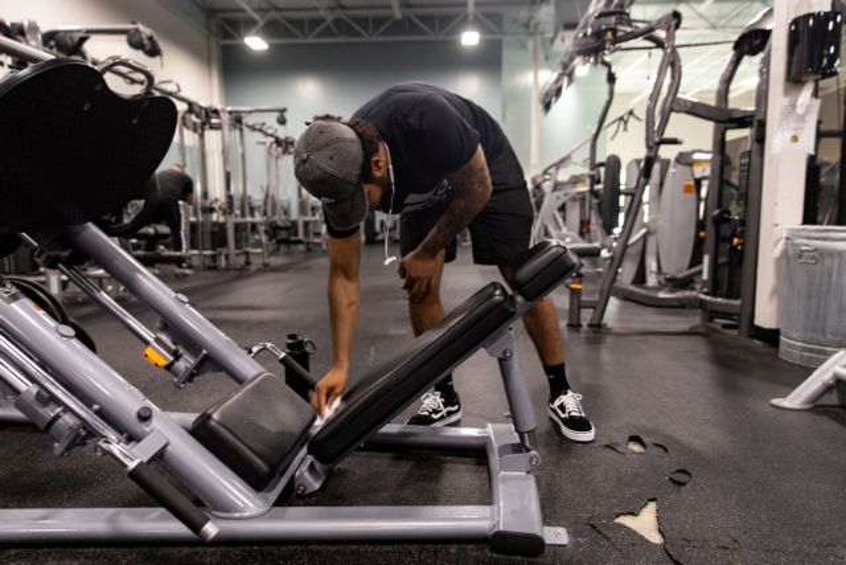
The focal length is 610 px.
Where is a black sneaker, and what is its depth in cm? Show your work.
Position in the image: (436, 410)
Edge pixels: (406, 422), (460, 404)
Apparent size = sqrt((460 - 406)**2 + (422 - 404)**2) = 57 px
Real size ~ 18.6 cm
Distance = focal length * real size / apparent size = 610 * 18.6 / 57 = 199.1 cm
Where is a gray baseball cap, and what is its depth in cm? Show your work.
Position in the image: (332, 171)
Edge pixels: (316, 121), (352, 228)
Apparent size = sqrt((352 - 316)**2 + (228 - 121)**2) = 113 px
Real size ~ 26.4 cm
Distance = focal length * real size / apparent size = 610 * 26.4 / 113 = 142.5 cm
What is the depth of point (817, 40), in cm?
266.5
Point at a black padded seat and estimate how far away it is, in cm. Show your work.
Position in the image: (411, 373)
Edge pixels: (313, 455), (506, 294)
Apparent size = sqrt((506 - 313)**2 + (455 - 294)**2) = 251 px
Real size ~ 54.9 cm
Distance = focal length * real size / apparent size = 610 * 54.9 / 251 = 133.4 cm
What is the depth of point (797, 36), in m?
2.73
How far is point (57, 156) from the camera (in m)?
1.31
